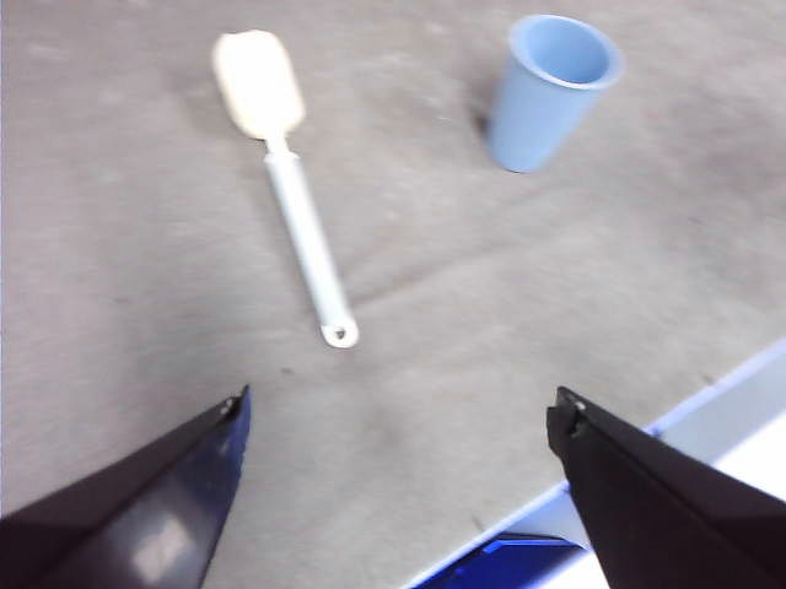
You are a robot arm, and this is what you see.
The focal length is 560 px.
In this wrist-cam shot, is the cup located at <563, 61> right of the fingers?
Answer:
yes
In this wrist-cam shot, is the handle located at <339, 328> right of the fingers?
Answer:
no
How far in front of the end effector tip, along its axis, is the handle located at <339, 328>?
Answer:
24.0 centimeters
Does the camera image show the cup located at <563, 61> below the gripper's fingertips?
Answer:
no
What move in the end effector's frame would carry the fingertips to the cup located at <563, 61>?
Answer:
right: 12.7 centimeters; up: 9.0 centimeters; forward: 36.4 centimeters
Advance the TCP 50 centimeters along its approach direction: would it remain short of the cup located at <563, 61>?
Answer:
no
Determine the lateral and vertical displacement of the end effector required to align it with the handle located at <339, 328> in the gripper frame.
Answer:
left: 4.4 centimeters; down: 8.5 centimeters
